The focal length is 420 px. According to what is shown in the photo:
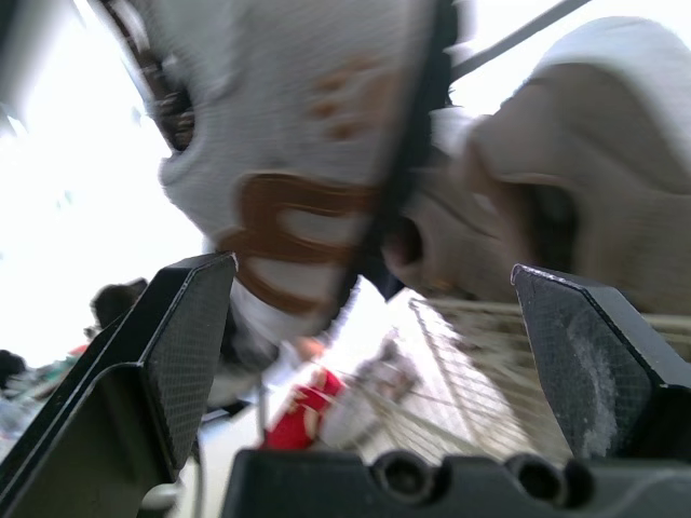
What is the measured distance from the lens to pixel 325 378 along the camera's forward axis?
0.618 m

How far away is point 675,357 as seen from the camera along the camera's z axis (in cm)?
6.2

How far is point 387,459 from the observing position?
50mm

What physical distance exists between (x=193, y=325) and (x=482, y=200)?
16.4cm

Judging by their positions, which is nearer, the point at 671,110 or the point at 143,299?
the point at 143,299

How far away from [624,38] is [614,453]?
19.0cm

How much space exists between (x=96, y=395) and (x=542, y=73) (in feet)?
0.700

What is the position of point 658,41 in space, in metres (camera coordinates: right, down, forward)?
(0.134, -0.094, 0.180)

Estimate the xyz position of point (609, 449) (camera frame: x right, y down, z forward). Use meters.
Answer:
(0.042, 0.031, 0.067)

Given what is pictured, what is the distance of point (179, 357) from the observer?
7.0 cm

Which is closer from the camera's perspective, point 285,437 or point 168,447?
point 168,447

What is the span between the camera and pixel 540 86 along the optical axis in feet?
0.626

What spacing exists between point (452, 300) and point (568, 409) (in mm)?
220

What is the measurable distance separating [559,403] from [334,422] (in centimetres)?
48.8

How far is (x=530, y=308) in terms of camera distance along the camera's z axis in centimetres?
9.8

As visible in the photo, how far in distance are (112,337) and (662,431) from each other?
0.082 m

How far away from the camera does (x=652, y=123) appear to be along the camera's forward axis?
0.565 ft

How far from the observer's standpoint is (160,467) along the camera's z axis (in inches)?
2.69

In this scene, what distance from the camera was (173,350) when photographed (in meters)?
0.067

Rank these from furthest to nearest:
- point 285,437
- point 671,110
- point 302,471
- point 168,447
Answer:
point 285,437
point 671,110
point 168,447
point 302,471

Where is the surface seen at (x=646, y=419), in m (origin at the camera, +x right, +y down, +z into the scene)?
(0.043, 0.023, 0.061)

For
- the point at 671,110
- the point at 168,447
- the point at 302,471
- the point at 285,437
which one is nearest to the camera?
the point at 302,471

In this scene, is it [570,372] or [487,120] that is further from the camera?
[487,120]
